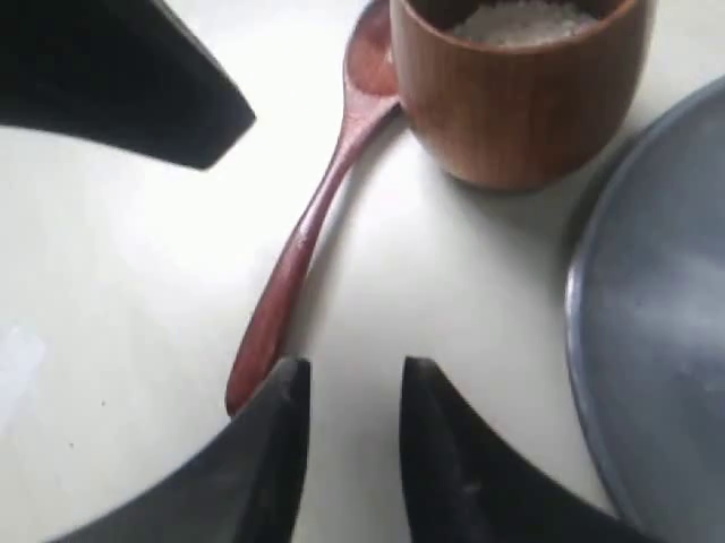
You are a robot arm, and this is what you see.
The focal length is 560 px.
The three-part move needed to put the fingertips on the cup seen at 510,118 is 4.1 cm right, 5.2 cm up and 5.0 cm forward.
Going by the hand-eye camera, the hand must shift toward the spoon seen at 368,72 up.
The fingertips would draw even with the spoon seen at 368,72 after a forward move of 13.5 cm.
With respect to the gripper tips, the lateral displacement of the spoon seen at 368,72 is 0.5 cm right.
